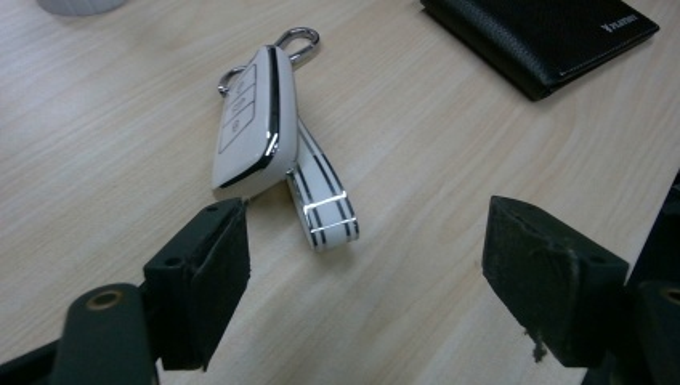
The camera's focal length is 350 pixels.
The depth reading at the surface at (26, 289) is thirteen centimetres.
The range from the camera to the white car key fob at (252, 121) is fourteen centimetres.
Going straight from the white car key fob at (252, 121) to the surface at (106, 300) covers nine centimetres.
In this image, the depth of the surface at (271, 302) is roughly thirteen centimetres.
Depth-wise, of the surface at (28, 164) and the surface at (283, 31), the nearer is the surface at (28, 164).
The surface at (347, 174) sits sixteen centimetres from the camera.
